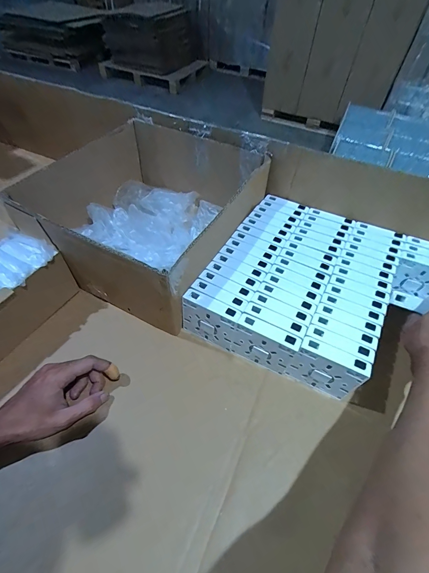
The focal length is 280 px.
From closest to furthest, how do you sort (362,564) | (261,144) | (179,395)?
1. (362,564)
2. (179,395)
3. (261,144)

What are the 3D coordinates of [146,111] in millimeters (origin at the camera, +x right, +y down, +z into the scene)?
(-133, -336, 560)

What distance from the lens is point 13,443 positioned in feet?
1.037

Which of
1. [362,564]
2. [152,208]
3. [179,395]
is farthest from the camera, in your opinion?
[152,208]

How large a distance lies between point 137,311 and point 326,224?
1.198ft

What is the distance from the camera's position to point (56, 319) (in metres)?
0.450

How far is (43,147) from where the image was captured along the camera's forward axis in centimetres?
84.4

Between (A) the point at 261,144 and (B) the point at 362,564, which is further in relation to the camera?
(A) the point at 261,144

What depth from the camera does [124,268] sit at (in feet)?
1.211

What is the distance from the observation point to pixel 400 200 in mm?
475

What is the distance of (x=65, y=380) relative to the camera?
33.8 cm

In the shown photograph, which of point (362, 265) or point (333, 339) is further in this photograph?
point (362, 265)

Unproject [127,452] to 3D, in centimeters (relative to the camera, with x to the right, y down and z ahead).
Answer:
(-10.9, 21.0, 33.9)

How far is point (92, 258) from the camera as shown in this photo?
0.391 metres

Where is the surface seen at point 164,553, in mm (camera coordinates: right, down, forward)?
(-54, 286, 282)

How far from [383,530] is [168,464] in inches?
9.18

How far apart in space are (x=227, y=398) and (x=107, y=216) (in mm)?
391

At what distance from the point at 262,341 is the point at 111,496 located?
0.260 metres

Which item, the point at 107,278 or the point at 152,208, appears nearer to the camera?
the point at 107,278

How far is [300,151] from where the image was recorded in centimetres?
49.0

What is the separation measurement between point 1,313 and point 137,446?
0.827 feet

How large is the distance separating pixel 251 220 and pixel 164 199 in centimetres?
20.8

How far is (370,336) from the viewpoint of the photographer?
1.210ft
